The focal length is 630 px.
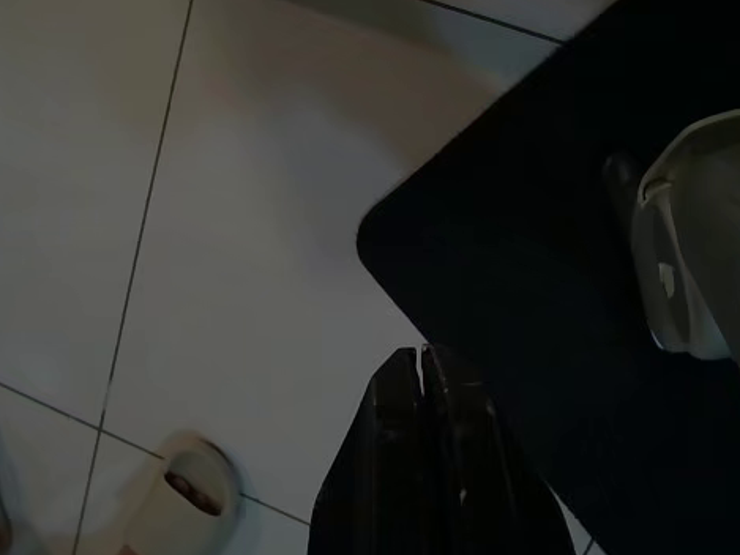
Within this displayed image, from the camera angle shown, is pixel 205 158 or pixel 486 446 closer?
pixel 486 446

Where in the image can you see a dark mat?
[564,276]

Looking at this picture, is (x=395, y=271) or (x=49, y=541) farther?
(x=49, y=541)

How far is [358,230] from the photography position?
0.597 meters

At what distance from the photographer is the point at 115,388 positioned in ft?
2.254

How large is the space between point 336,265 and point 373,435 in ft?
1.737

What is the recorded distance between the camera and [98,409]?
0.696 meters

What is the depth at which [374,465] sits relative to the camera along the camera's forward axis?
0.242 ft

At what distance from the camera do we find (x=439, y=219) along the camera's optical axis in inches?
23.05

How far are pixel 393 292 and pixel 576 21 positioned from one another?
0.285 meters

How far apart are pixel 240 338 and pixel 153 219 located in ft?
0.483

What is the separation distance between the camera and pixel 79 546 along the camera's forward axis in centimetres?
73.9

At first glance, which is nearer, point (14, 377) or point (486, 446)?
point (486, 446)

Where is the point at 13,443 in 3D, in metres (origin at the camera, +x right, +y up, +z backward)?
(-0.416, -0.194, -0.729)

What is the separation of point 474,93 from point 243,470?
447 millimetres

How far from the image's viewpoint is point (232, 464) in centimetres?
67.2

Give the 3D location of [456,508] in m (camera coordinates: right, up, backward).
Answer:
(0.010, -0.025, -0.068)

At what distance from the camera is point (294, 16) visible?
0.570 m
